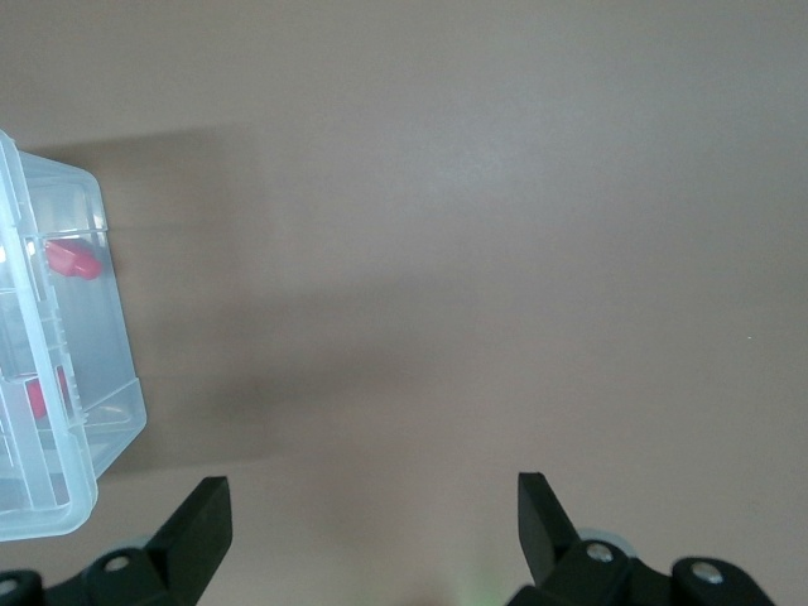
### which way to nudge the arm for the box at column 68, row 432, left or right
left

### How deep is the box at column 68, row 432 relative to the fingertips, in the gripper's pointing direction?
around 10.9 in

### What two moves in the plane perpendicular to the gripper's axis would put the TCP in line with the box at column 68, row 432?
11.8 in left, 3.5 in down

